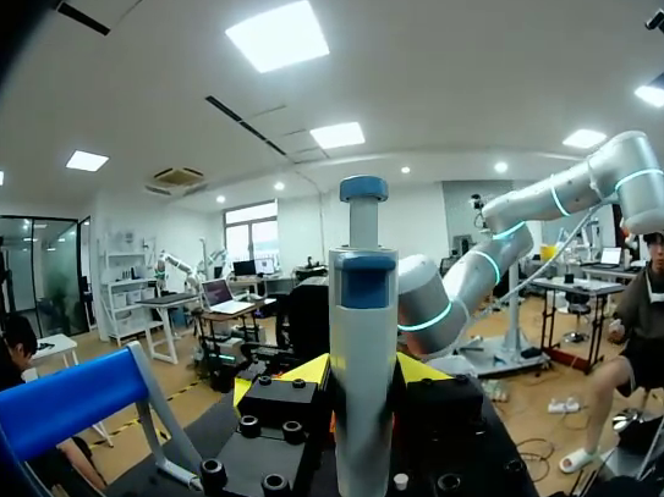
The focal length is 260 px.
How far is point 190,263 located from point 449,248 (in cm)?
565.1

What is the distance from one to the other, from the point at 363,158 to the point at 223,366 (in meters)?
3.338

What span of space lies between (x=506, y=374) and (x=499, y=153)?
3.266 meters

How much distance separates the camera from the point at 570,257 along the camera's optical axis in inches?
107.95

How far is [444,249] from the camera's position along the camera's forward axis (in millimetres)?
5006

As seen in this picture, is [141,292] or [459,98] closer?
[459,98]

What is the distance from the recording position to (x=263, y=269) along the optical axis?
227.45 inches

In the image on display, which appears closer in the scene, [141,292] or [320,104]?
[320,104]

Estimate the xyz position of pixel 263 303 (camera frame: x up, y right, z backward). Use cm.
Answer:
(-49.6, -63.2, -228.6)

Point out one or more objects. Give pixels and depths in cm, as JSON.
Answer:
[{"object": "pipette", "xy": [362, 392], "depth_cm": 7.3}]

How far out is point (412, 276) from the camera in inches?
14.44

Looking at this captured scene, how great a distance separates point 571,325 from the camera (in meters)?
2.174

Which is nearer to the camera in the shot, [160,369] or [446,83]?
[446,83]

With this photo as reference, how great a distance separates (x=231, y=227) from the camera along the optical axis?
602.1cm

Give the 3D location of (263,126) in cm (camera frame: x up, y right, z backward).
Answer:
(138.0, -80.2, -264.7)

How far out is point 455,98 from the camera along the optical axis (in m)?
2.129

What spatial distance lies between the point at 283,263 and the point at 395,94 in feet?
14.158

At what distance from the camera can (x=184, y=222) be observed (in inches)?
205.50
